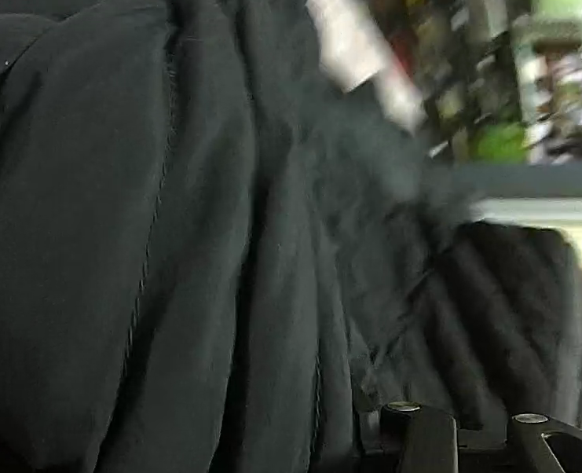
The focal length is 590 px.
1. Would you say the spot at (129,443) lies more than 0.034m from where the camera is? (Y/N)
Y.
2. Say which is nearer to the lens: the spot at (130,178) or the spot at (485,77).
The spot at (130,178).
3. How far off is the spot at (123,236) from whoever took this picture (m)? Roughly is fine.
0.08m.
